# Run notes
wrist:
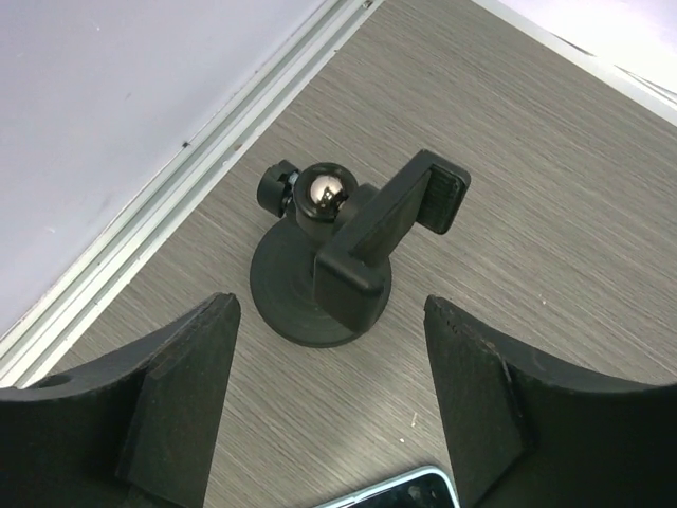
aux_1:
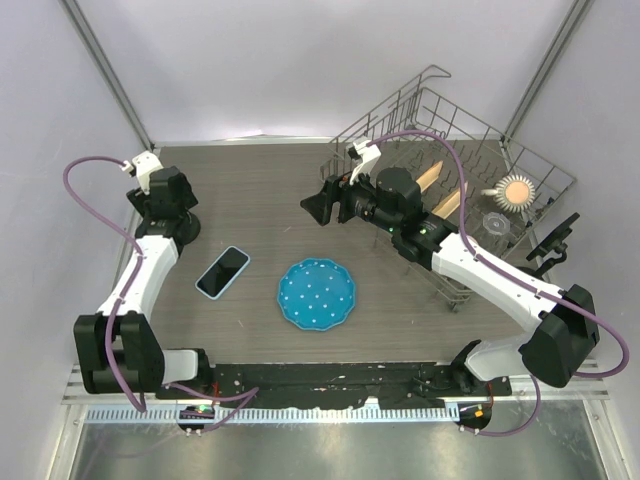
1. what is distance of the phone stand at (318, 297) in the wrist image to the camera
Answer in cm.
15.1cm
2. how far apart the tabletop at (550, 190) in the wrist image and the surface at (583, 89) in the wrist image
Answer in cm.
11.8cm
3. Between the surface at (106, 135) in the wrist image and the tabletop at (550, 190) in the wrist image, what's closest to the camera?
The surface at (106, 135) in the wrist image
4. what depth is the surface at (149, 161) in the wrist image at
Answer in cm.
38.1cm
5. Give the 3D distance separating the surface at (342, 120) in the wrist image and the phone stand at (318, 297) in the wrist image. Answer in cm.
26.4cm
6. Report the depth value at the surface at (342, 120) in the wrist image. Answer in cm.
37.6cm
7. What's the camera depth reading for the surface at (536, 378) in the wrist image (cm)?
7.4cm
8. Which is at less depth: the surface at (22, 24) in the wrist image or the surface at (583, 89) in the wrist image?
The surface at (22, 24) in the wrist image
